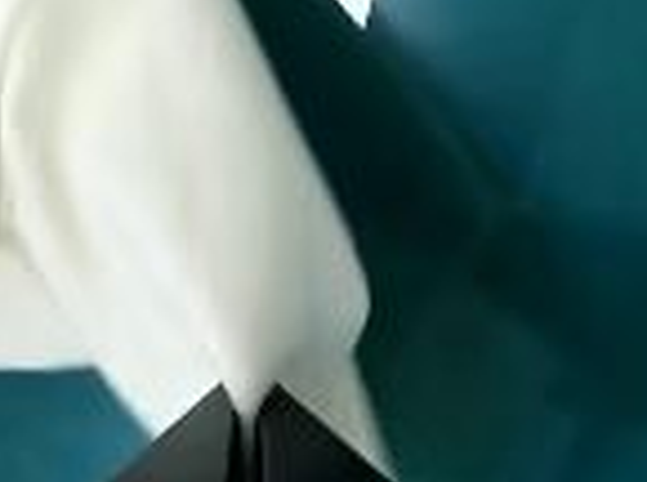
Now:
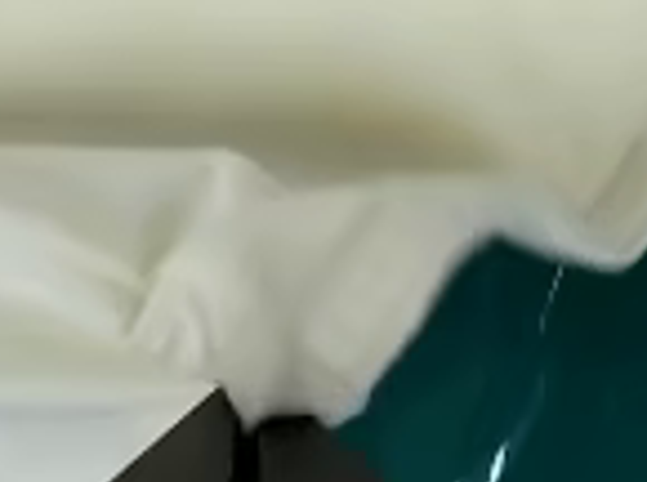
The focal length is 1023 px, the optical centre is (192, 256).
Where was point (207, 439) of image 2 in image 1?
on the gripper
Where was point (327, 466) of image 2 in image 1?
on the gripper
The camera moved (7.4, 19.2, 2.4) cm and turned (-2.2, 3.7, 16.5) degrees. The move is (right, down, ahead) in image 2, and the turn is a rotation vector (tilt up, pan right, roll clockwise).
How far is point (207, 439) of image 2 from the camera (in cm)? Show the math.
In image 1: it moves with the camera, so can't triangulate
Estimated depth ~ 13.9 cm
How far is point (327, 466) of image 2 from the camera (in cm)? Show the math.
In image 1: it moves with the camera, so can't triangulate
Estimated depth ~ 13.2 cm
